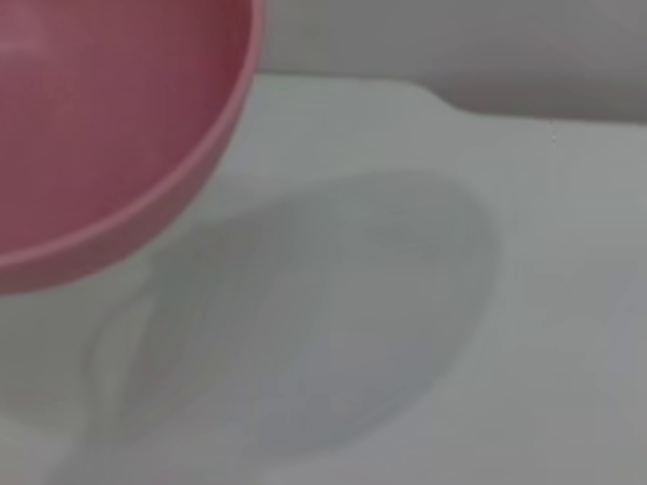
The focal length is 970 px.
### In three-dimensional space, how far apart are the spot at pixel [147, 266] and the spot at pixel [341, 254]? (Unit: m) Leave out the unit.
0.092

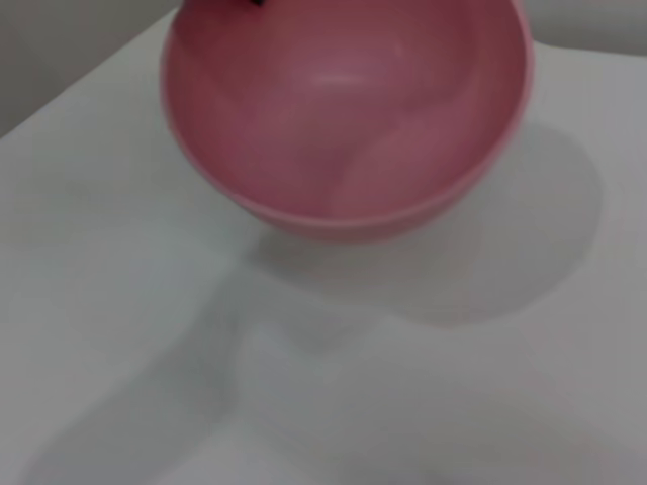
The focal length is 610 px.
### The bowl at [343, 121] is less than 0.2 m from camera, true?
No

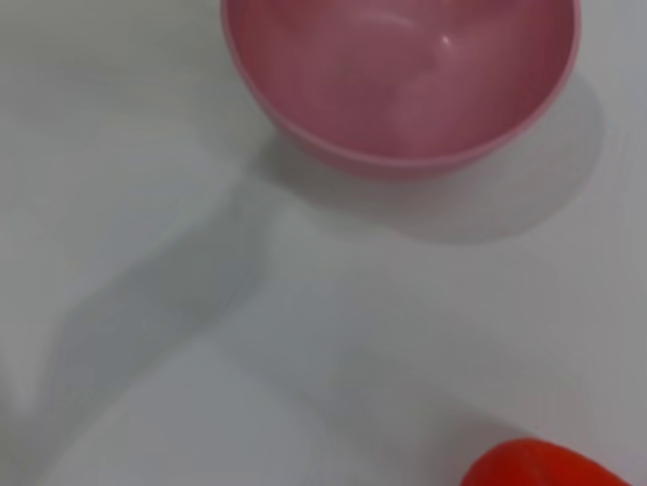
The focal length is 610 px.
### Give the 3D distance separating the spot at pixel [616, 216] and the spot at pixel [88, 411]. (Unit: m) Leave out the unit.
0.277

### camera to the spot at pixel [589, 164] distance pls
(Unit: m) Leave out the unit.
0.335

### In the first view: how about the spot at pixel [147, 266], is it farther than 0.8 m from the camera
No

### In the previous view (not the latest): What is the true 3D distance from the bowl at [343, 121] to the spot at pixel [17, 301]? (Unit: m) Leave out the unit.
0.247

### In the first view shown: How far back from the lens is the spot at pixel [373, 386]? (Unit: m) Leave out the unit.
0.347

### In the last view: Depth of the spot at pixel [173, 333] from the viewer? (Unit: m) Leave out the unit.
0.313

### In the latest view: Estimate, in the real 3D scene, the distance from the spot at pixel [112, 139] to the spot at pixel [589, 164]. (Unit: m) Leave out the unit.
0.297

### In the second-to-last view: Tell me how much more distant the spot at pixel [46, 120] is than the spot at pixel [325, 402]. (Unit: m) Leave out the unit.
0.281

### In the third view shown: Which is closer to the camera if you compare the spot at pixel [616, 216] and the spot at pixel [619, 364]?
spot at pixel [619, 364]

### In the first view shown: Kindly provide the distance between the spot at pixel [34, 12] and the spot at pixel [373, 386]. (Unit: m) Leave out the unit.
0.168

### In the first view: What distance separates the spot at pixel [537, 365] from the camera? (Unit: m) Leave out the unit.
0.334

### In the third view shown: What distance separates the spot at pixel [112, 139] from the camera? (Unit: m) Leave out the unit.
0.411

